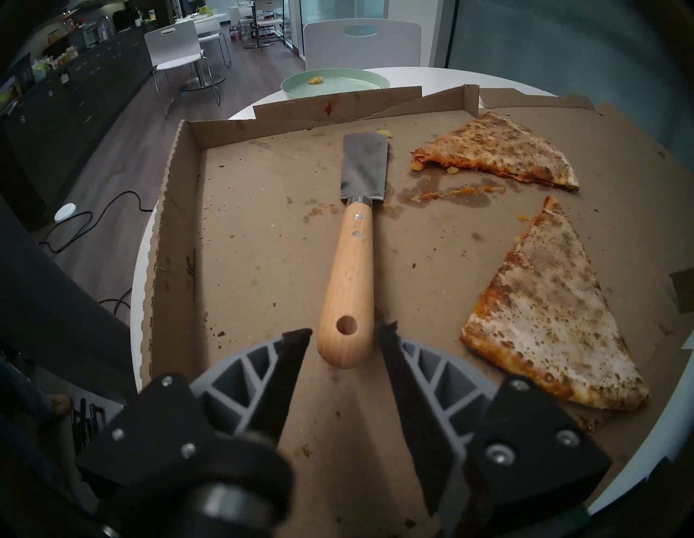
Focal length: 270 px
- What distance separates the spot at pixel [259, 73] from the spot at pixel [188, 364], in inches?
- 151.7 inches
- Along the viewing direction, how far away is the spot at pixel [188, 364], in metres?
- 0.143 metres
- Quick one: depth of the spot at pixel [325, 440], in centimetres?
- 13.0 centimetres
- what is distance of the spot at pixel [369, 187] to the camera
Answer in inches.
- 9.6 inches
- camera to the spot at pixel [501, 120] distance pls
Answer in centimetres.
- 33.6 centimetres
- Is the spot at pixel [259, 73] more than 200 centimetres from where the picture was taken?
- yep
